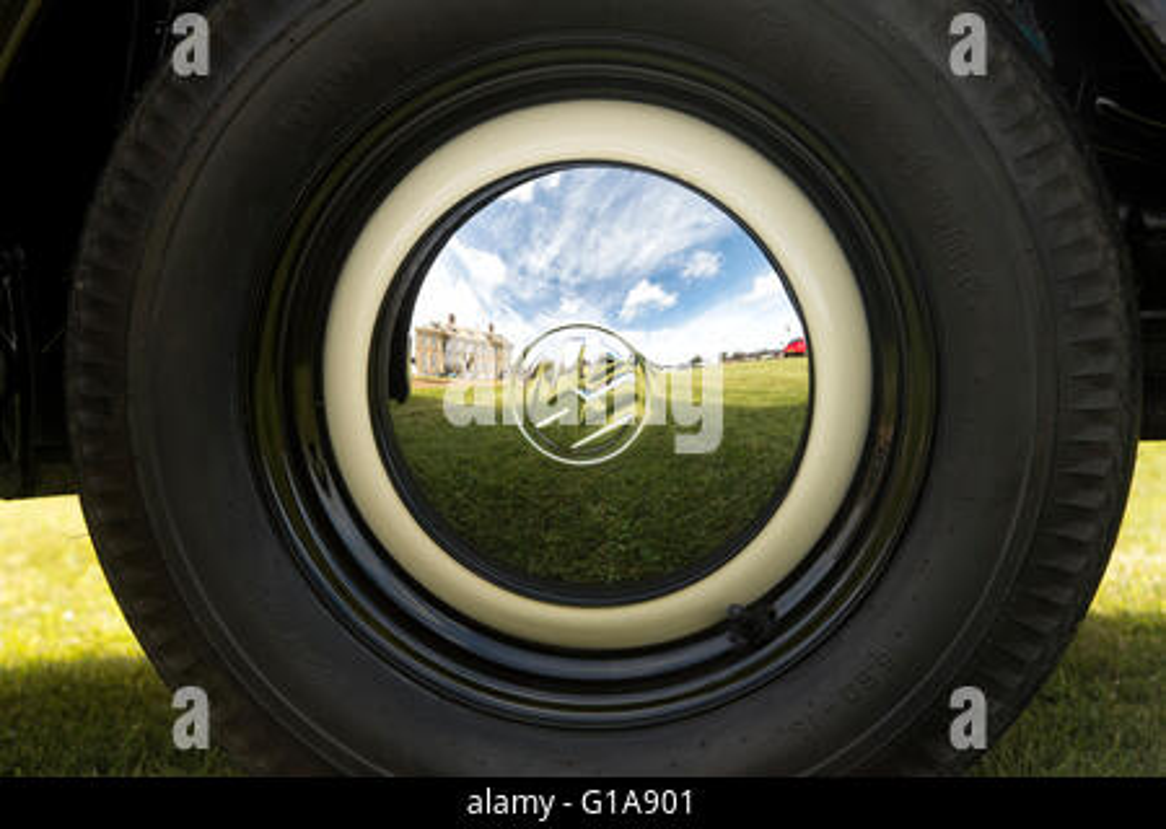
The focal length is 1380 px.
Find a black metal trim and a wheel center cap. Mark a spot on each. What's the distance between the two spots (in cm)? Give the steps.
Black metal trim: at (459, 635), depth ≈ 88.7 cm
Wheel center cap: at (581, 395), depth ≈ 87.4 cm
Offset in the image plane ≈ 17.4 cm
Depth offset = 88.7 − 87.4 = 1.3 cm
Straight-line distance = √(offset in the image plane² + depth offset²) = √(17.4² + 1.3²) = 17.4 cm
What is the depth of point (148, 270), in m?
0.840
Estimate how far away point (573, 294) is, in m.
0.880
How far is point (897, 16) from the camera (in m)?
0.802
